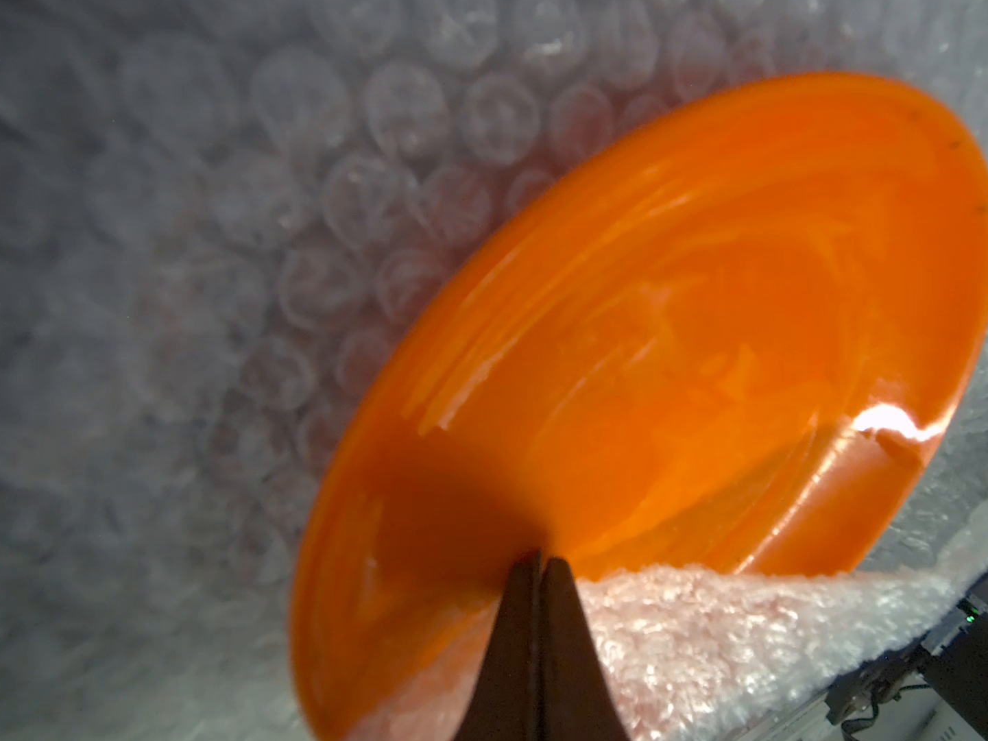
1. Image question: is the orange plate near [679, 376] up or down from the bubble wrap near [203, 134]?
Down.
2. Which side of the image would the bubble wrap near [203, 134] move toward on its way to the orange plate near [679, 376], the left or the right?
Right.
3. Is the bubble wrap near [203, 134] a place that the orange plate near [679, 376] reaches by moving closer to the camera or farther from the camera?
Closer.
